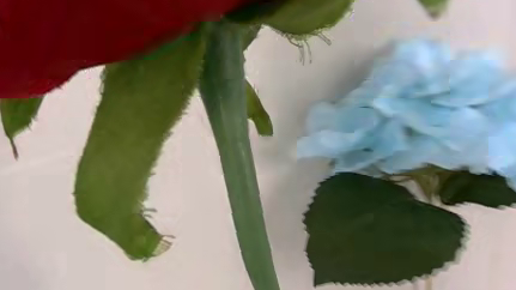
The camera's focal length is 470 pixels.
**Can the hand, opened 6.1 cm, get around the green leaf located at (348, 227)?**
No.

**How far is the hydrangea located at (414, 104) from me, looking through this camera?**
~24.8 cm.

